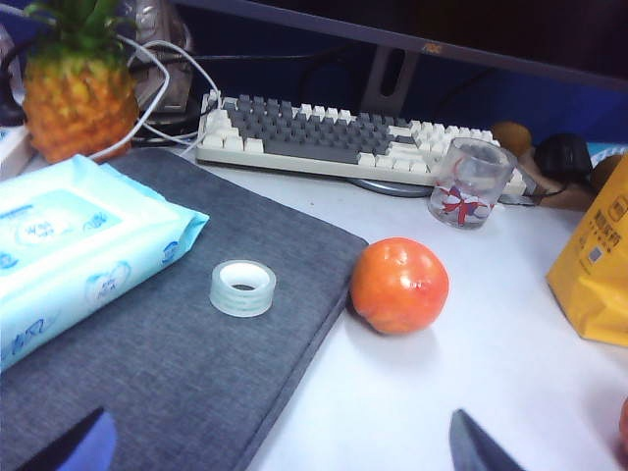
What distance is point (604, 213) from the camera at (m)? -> 0.409
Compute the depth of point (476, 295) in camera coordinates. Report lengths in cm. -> 44.2
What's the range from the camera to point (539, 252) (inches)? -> 21.4
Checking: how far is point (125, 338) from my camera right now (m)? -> 0.283
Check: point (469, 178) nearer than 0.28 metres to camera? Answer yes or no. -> no
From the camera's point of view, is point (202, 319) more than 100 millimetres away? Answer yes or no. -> yes
